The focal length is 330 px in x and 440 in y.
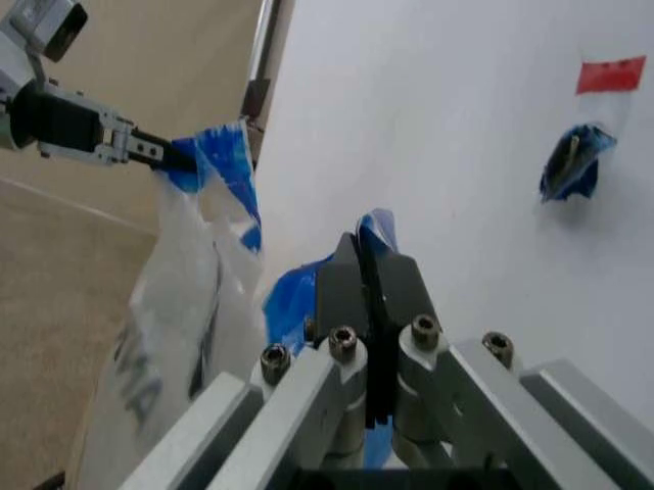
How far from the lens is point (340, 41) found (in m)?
0.724

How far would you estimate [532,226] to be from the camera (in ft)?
1.208

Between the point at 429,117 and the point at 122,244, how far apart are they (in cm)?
173.4

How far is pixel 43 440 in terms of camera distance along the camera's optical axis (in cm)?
63.9

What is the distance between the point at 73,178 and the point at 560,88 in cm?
223.5

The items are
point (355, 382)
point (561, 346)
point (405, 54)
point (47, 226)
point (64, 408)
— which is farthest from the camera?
point (47, 226)

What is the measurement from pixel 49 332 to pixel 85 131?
0.871 m

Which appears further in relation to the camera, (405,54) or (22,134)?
(405,54)

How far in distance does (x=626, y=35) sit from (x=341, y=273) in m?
0.394

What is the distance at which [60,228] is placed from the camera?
159.2cm

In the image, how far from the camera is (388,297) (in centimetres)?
10.3

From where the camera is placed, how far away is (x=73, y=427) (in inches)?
27.18

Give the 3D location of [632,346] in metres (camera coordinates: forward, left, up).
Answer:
(0.290, -0.271, -0.067)

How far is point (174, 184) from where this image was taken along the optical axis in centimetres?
32.3

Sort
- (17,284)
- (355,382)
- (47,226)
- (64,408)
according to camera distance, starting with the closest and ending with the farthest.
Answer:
(355,382) → (64,408) → (17,284) → (47,226)

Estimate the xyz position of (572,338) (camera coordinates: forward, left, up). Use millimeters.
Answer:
(325, -246, -69)

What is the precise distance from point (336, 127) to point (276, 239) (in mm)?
261

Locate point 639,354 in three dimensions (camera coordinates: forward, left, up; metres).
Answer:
(0.286, -0.274, -0.072)

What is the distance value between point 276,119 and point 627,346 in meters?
0.817

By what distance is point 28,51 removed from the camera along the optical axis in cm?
25.0

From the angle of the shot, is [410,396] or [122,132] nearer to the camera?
[410,396]

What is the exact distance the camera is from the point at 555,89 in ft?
1.213

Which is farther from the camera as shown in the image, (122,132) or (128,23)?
(128,23)
